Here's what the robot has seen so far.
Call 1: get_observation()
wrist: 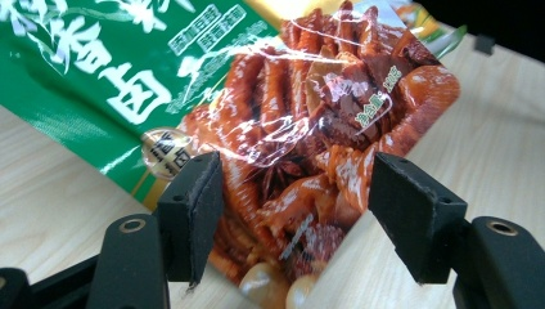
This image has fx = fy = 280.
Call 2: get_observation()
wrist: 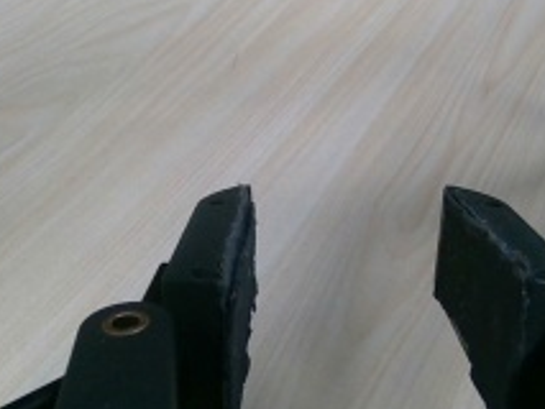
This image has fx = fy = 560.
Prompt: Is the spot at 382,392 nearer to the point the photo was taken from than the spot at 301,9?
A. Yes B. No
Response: A

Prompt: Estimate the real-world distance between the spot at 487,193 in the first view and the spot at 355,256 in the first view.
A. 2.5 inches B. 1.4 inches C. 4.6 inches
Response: C

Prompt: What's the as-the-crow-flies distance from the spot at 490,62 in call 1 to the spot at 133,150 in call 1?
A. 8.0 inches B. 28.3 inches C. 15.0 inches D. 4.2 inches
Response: C

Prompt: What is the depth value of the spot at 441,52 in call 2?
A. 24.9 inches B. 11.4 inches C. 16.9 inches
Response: B

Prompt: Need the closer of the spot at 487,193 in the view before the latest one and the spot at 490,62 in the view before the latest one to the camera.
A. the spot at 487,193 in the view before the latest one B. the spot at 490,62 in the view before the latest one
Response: A

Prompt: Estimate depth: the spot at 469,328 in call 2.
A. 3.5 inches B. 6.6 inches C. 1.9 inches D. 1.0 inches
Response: A

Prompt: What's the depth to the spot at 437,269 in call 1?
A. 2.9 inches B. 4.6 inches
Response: A

